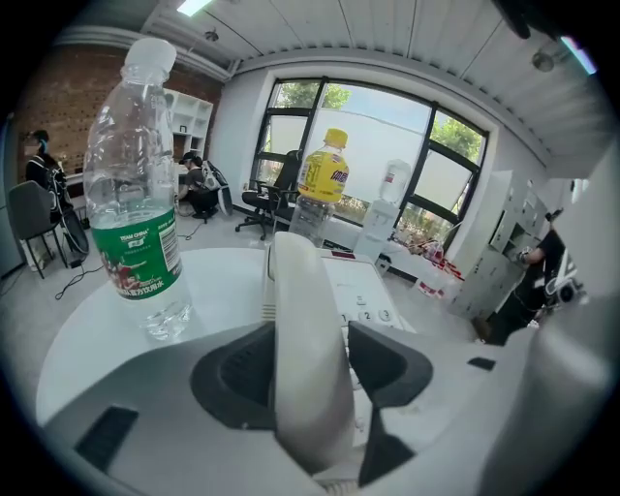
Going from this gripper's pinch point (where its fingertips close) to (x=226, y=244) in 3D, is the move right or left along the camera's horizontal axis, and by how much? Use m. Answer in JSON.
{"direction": "left", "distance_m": 0.940}

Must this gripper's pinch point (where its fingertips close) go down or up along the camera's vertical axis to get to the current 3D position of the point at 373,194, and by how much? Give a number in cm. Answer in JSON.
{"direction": "up", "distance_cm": 88.7}

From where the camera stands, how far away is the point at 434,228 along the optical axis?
1.80 meters

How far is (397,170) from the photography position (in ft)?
4.35

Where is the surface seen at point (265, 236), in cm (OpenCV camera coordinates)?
(-58.7, -16.9, 181.1)

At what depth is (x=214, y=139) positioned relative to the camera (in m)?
2.21

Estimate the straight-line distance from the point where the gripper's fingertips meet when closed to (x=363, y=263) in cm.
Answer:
12.3

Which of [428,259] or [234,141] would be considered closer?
[428,259]

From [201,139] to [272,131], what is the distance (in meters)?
1.34

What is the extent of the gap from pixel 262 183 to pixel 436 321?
2790 mm

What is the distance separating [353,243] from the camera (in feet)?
6.52

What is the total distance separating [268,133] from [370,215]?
7.808 feet

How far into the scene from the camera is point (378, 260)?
1738 millimetres

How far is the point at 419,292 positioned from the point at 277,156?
2.91 metres

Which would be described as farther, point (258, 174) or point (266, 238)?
point (258, 174)

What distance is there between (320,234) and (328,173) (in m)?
0.09

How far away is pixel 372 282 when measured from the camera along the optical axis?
18.3 centimetres

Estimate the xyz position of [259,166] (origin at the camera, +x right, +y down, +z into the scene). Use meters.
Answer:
(-1.007, -1.609, 2.474)

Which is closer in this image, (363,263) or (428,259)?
(363,263)

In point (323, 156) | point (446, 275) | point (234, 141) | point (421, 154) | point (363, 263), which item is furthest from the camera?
point (234, 141)

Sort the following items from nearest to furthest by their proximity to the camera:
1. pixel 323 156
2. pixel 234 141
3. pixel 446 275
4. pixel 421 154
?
pixel 323 156, pixel 446 275, pixel 421 154, pixel 234 141

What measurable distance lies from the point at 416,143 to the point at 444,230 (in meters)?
1.33

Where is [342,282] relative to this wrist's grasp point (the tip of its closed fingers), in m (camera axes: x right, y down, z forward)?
(0.029, -0.014, 0.062)

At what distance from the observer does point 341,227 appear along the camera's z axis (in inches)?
77.45

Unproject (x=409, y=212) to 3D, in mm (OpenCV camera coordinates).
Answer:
(1426, -549, 1869)

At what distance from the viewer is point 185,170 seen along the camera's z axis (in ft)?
5.79

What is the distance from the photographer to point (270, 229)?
2.01 metres
